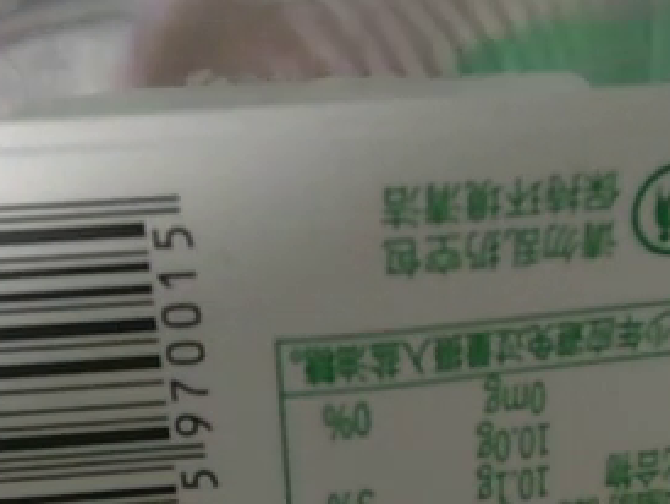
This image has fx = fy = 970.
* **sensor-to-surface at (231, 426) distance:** 53 mm.
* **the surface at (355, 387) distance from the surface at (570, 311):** 13 mm.
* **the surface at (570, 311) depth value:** 54 mm.
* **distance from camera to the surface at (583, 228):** 53 mm.
